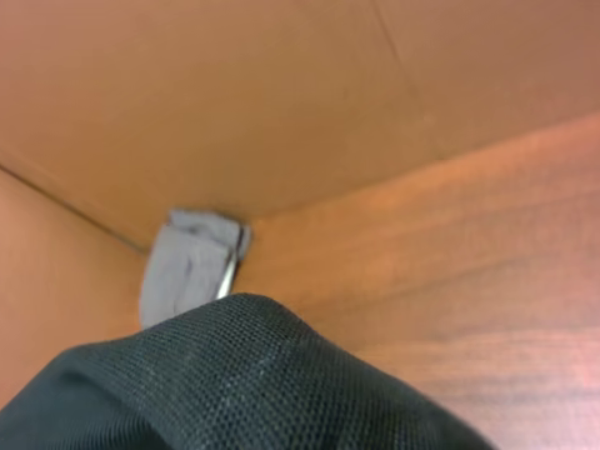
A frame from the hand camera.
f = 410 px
Compute the depth of the spot at 265,275 in camera coordinates. 34.7 inches
From this vantage point, how far off is the spot at 210,55? 26.6 inches
Let me know the depth of the spot at 298,230. 35.8 inches
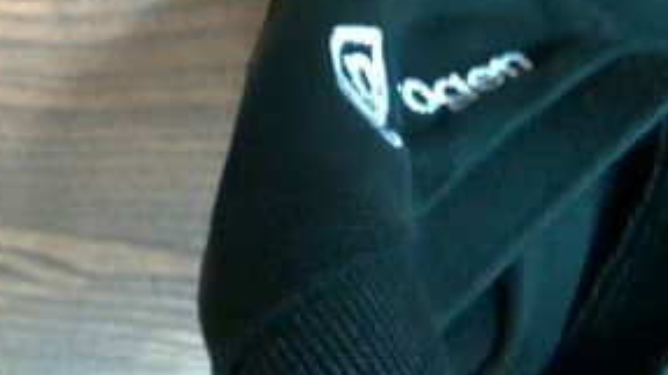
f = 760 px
Compute the depth of the spot at 236,85 in camera coordinates. 9.6 inches
From this vantage point, how far off is the spot at 122,194? 9.6 inches
Let me know the depth of the spot at 187,206. 9.8 inches
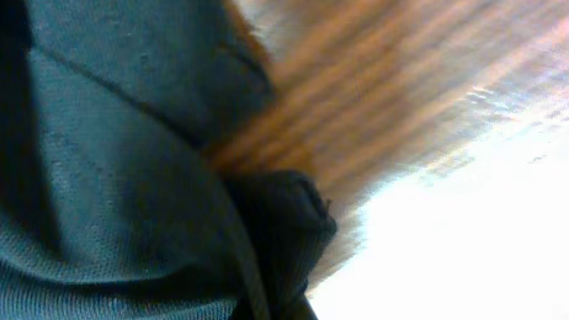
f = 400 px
Compute the depth of the spot at 198,156 in camera coordinates. 3.5 inches
From this vantage point, how far off is the spot at 75,64? 3.1 inches
Let me know the depth of the spot at 59,144. 3.4 inches
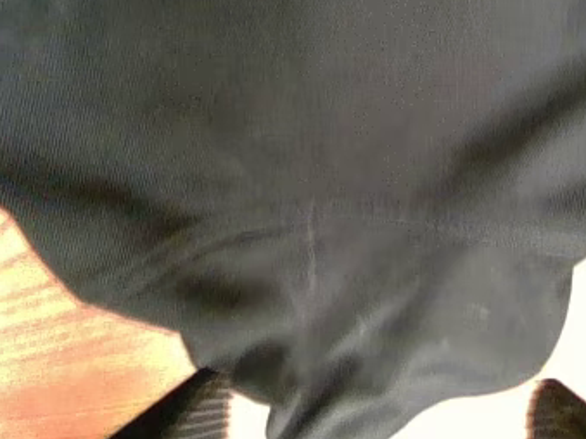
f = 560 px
Compute the depth of the spot at 415,223 in camera coordinates. 7.8 inches
From this vantage point, how far off is the spot at 381,61? 6.5 inches
Let me know the depth of the spot at 519,204. 7.6 inches
